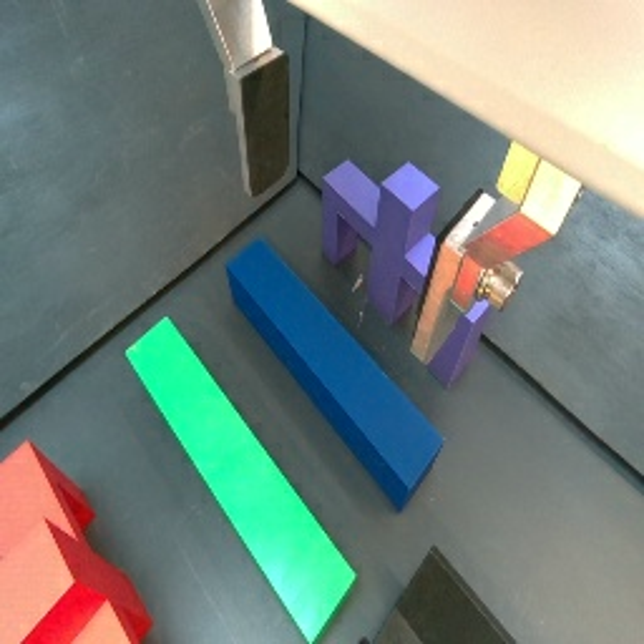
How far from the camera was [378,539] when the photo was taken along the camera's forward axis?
0.268 m

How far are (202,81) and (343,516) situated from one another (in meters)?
0.313

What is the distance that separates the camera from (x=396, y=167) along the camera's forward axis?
375 millimetres

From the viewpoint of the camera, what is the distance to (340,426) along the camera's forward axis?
0.290 m

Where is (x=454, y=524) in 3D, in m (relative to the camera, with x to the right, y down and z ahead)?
(0.097, 0.104, 0.272)

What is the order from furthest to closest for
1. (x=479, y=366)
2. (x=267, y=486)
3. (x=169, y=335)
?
(x=479, y=366)
(x=169, y=335)
(x=267, y=486)

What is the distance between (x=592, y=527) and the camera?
270 millimetres

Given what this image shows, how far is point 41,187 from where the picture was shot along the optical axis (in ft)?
1.003

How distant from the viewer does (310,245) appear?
392 mm

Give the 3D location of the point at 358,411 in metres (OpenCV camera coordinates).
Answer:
(0.030, 0.044, 0.270)

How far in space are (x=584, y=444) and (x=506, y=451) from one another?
61 millimetres

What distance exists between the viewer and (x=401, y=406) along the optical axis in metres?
0.272

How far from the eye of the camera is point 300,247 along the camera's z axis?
1.281ft

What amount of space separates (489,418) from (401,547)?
0.347 feet

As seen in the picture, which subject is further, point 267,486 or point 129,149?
point 129,149

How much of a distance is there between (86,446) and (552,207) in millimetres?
321

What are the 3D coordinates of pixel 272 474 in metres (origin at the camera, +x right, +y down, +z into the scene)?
(-0.026, 0.071, 0.251)

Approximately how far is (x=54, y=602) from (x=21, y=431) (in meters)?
0.186

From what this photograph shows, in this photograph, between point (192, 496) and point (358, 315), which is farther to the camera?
point (358, 315)

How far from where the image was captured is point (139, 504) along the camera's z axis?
0.279 metres

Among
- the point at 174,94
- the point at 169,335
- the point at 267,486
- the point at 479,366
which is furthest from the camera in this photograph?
the point at 174,94

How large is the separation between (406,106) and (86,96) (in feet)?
0.906

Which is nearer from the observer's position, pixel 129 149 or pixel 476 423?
pixel 476 423
